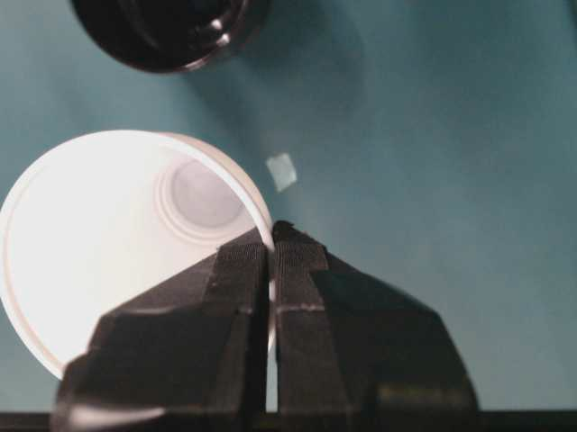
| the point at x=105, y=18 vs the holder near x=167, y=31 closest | the point at x=105, y=18 |
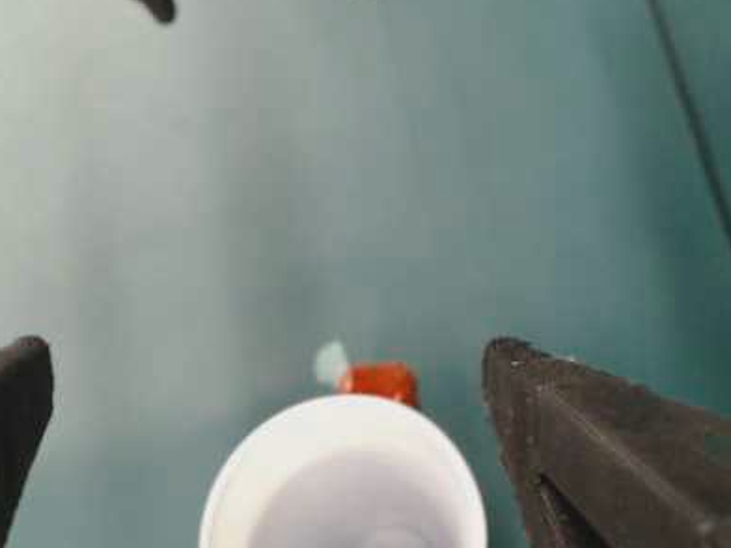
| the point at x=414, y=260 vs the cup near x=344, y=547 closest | the cup near x=344, y=547 |
